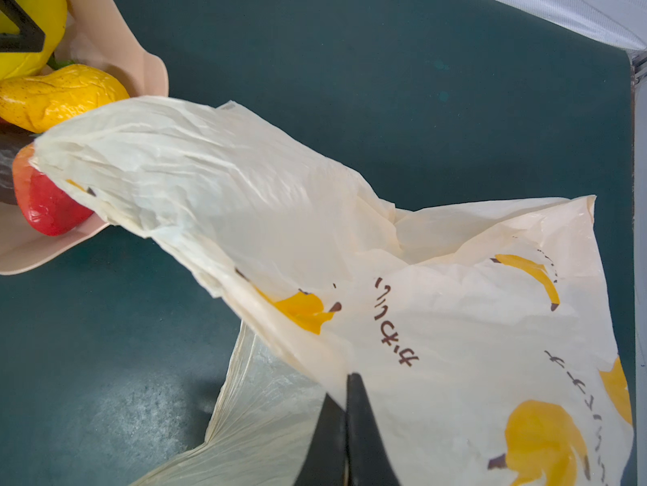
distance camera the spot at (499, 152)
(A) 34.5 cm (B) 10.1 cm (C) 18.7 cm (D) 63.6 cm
(A)
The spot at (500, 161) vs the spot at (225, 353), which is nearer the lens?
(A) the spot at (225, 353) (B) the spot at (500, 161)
(A)
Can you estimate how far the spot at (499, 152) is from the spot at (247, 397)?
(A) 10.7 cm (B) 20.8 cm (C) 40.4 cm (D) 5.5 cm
(C)
